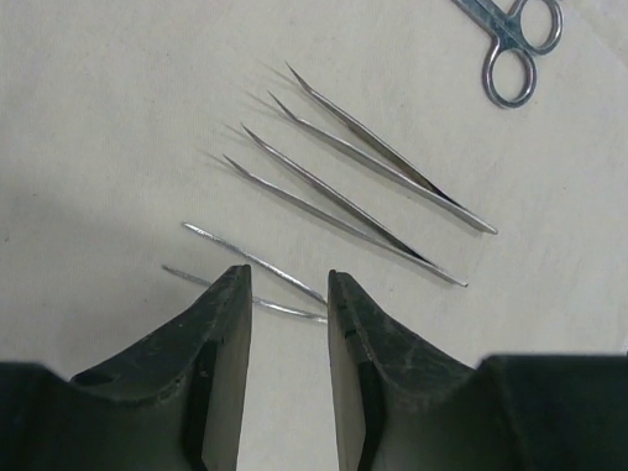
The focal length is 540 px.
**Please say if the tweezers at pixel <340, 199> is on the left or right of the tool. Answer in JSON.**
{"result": "right"}

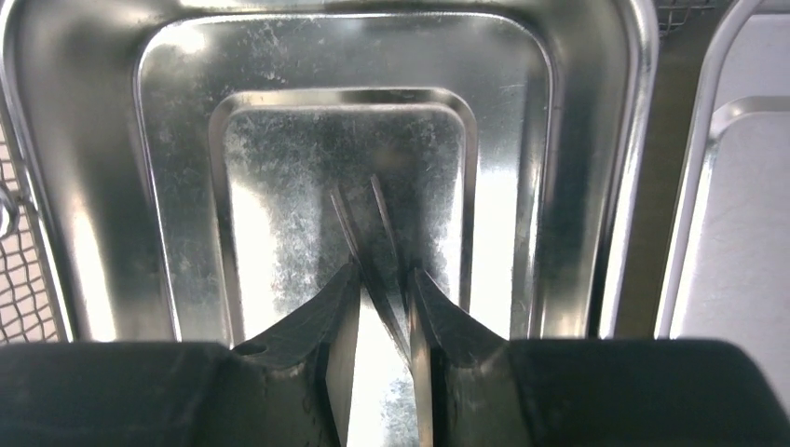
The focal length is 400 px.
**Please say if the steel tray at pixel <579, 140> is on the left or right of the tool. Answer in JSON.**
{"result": "right"}

